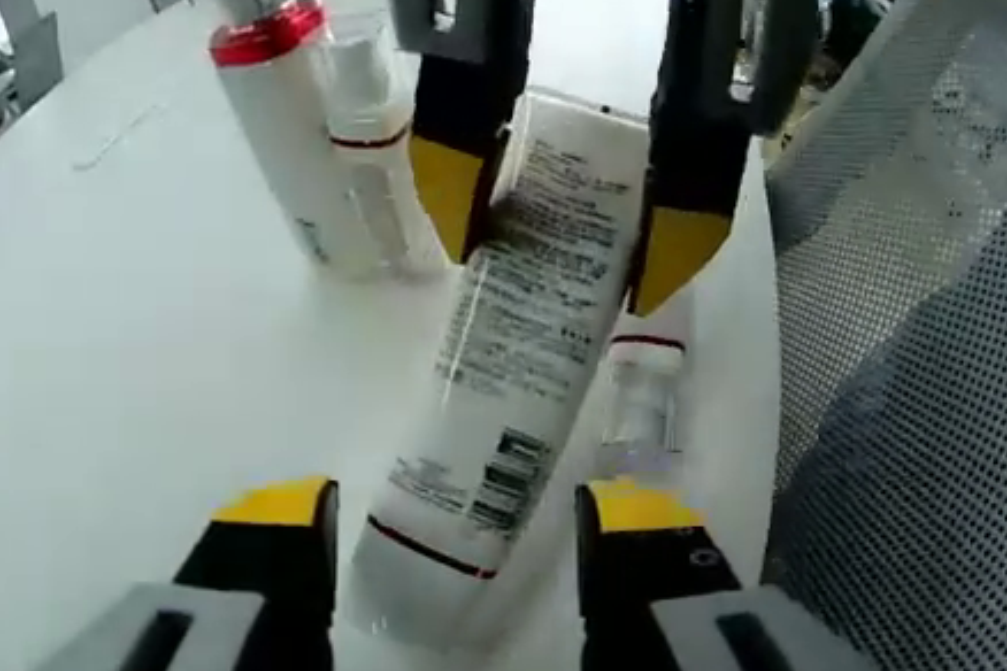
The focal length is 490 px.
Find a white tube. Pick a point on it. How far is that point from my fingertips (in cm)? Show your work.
Where the fingertips would meet: at (449, 457), depth ≈ 12.4 cm
White tube: at (534, 315), depth ≈ 12.6 cm
Ahead = object depth − fingertip depth = 12.6 − 12.4 = 0.2 cm
Right of the fingertips ≈ 2.2 cm
Down from the fingertips ≈ -3.9 cm
Total distance = √(ahead² + right² + down²) = √(0.2² + 2.2² + (-3.9)²) = 4.5 cm
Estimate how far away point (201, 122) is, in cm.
38.5
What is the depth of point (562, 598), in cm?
12.8
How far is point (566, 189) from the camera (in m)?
0.138
